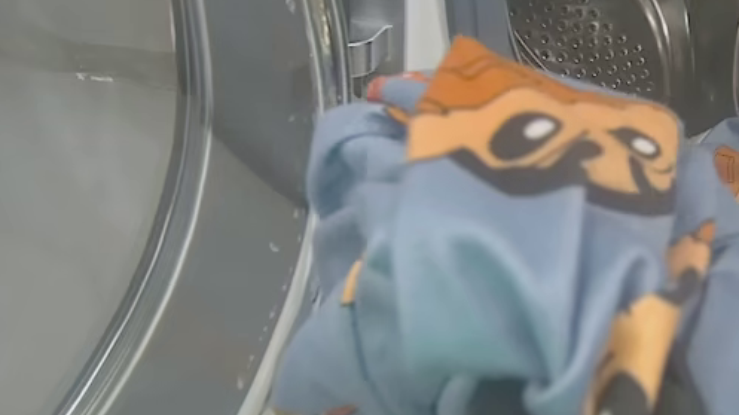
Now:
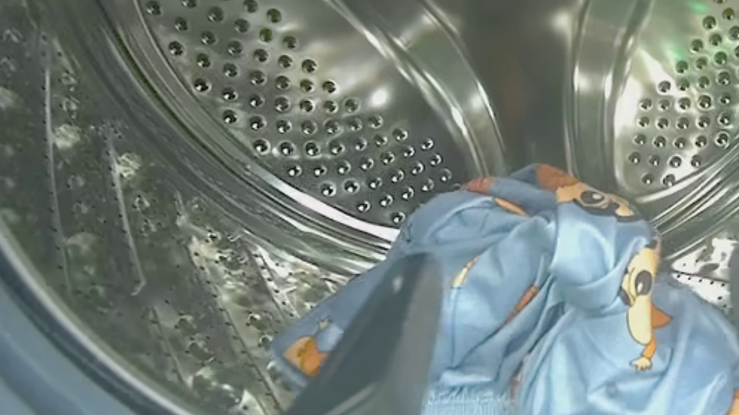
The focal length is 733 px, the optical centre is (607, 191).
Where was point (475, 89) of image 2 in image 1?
[680, 11]
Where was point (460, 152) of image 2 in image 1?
[661, 55]
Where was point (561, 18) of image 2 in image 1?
out of view
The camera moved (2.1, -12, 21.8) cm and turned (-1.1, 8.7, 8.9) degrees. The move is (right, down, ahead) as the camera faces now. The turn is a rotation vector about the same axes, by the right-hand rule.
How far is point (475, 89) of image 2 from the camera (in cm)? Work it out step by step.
Match in image 1: (680, 11)
Lens distortion: small
Without the rotation = (680, 11) rotated by (1.1, -8.7, -8.9) degrees = (539, -4)
Disparity in y = -4 − 89 = -93 px
Pixels from centre = -4 − 191 = -195 px
Depth = (focal length × move down − pixels from centre × move ahead) ÷ disparity = (733 × (-12) − (-195) × 21.8) ÷ (-93) = (-8796 − (-4251)) ÷ (-93) = -4545 ÷ (-93) = 48.9 cm
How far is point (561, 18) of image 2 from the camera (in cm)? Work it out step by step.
Match in image 1: out of view, so can't triangulate
Depth ≈ 46.8 cm
